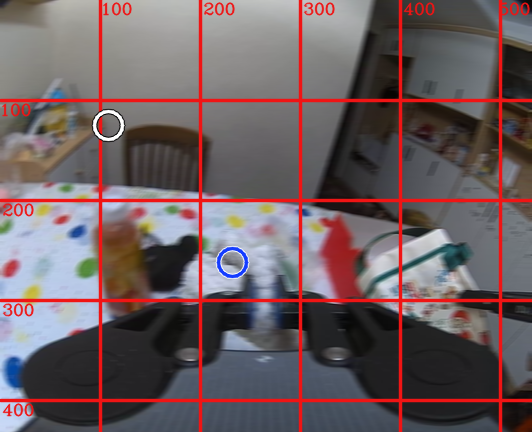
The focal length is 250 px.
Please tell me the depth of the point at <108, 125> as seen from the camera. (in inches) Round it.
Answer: 40 inches
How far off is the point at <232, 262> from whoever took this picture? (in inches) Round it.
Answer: 6 inches
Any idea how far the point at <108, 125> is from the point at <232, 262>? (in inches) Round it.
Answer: 50 inches
